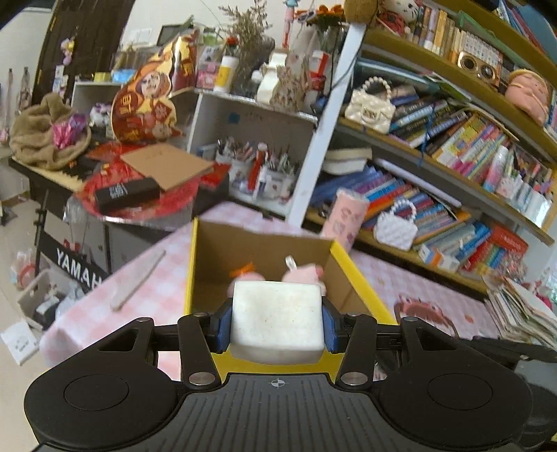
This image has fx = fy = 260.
Can you tell how far the white block @ column 277, row 322 is from the camera?
=> 12.4cm.
Is the spot at column 216, row 250 nearer the camera than the spot at column 122, row 421, or is it the reverse?
=> The spot at column 122, row 421.
is the spot at column 443, row 104 closer than 100cm to the camera
=> Yes.
How far is the spot at column 208, row 152 from the white block @ column 277, row 322?
=> 84.3cm.
